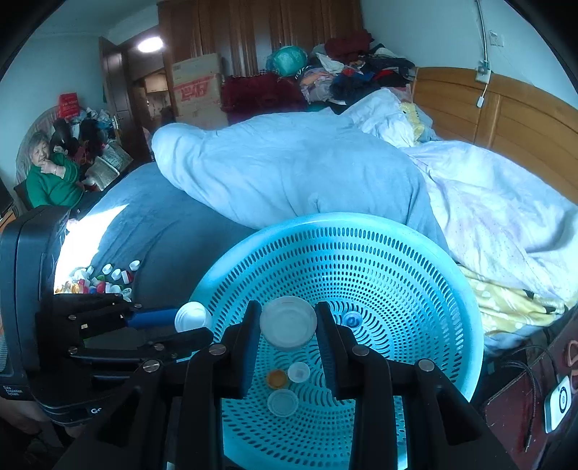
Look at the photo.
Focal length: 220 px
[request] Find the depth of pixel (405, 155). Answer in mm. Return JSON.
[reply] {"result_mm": 532}
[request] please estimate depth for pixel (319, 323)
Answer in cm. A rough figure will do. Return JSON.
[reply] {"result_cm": 10}
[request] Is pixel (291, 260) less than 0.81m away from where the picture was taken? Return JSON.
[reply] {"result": true}
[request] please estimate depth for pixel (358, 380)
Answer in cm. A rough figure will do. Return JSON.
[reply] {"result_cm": 6}
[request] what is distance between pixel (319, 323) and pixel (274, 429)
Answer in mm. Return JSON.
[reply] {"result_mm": 216}
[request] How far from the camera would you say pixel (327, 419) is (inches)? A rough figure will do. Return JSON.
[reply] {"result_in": 9}
